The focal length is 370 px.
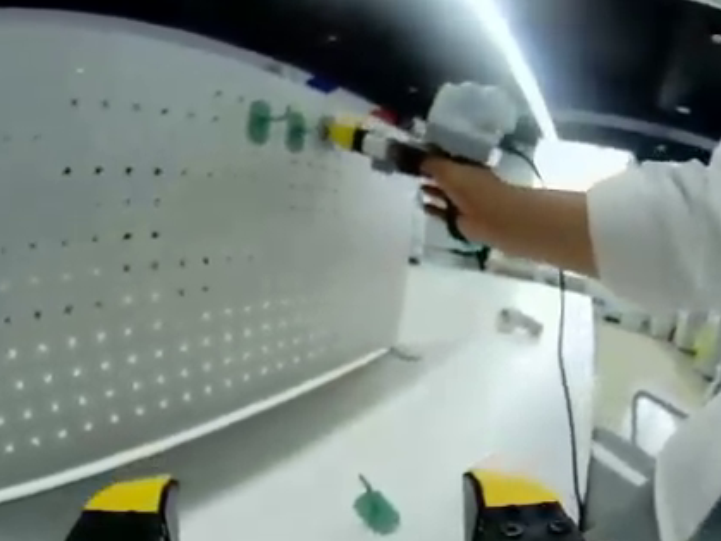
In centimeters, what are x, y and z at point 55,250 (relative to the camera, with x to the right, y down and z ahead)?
(-21.1, -2.0, 19.1)

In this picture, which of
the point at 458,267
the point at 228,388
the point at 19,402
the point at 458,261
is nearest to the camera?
the point at 19,402

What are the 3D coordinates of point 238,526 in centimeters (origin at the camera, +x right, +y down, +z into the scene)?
(-8.7, 19.1, 21.4)

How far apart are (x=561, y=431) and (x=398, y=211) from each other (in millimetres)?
408

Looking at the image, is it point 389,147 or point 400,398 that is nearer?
point 389,147

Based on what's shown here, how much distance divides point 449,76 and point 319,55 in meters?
1.48

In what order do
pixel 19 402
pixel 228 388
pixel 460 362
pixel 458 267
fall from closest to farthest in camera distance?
pixel 19 402, pixel 228 388, pixel 460 362, pixel 458 267

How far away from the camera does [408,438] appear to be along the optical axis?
1.220 ft

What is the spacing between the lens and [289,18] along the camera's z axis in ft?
8.28

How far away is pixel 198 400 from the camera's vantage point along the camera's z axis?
317 millimetres

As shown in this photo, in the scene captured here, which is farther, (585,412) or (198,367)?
(585,412)

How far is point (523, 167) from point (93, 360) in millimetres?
5357

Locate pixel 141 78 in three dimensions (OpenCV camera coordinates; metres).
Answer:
(-0.163, -0.157, 0.220)

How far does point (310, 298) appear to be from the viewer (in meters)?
0.44

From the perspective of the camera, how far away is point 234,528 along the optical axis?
21.1cm

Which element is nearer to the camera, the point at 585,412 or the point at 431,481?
the point at 431,481

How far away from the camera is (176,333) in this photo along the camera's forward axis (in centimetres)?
28.8

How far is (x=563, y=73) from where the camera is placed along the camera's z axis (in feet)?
9.84

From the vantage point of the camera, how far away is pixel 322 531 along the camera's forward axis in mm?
224

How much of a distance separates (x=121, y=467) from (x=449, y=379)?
0.46 m

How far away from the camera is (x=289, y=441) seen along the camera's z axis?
339 millimetres

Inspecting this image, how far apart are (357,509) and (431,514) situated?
2.52 inches

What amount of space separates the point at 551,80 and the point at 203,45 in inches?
135.86
